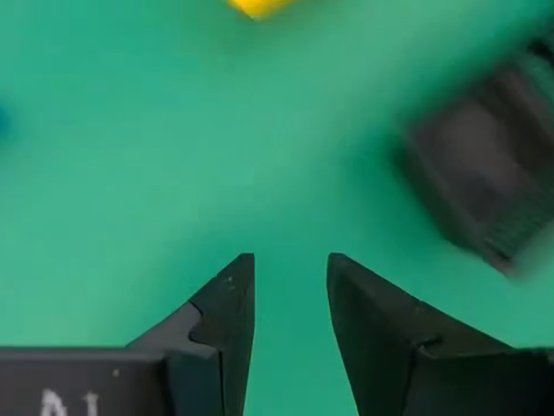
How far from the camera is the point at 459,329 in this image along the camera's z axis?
65 millimetres

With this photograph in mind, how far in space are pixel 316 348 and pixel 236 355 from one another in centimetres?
18.0

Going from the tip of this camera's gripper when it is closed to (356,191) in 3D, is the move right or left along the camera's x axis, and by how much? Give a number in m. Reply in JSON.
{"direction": "right", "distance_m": 0.049}

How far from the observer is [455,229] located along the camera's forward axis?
0.234 m

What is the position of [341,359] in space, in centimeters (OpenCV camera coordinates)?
(4.1, 9.8, 24.2)

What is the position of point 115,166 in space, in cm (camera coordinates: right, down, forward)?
(-10.0, -2.5, 22.6)

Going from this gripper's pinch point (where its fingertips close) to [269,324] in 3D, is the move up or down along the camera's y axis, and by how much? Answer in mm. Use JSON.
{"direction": "down", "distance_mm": 53}

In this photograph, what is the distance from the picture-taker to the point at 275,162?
0.247m

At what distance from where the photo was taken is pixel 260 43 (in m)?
0.254

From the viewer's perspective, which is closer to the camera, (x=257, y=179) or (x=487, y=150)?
(x=257, y=179)

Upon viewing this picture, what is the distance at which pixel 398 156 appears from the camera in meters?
0.267

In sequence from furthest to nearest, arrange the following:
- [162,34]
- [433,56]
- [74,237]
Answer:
[433,56], [162,34], [74,237]

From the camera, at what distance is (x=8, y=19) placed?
8.73 inches

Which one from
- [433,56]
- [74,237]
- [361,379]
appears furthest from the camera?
[433,56]

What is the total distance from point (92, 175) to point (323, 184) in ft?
0.483

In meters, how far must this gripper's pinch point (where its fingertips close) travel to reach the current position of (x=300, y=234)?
0.136

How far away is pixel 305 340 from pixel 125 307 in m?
0.114

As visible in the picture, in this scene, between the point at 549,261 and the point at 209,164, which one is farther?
the point at 549,261

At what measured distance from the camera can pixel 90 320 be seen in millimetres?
214

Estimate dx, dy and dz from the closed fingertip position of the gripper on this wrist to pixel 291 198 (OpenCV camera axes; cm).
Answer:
(0.5, -2.7, 13.7)

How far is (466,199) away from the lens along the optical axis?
0.903ft

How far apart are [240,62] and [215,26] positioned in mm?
30

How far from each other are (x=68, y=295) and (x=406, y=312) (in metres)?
0.207

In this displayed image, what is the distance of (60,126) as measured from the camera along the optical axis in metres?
0.222

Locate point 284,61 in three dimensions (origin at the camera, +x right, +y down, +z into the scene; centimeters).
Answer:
(0.5, -10.0, 25.6)

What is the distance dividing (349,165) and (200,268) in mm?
121

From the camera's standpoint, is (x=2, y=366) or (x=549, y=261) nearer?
(x=2, y=366)
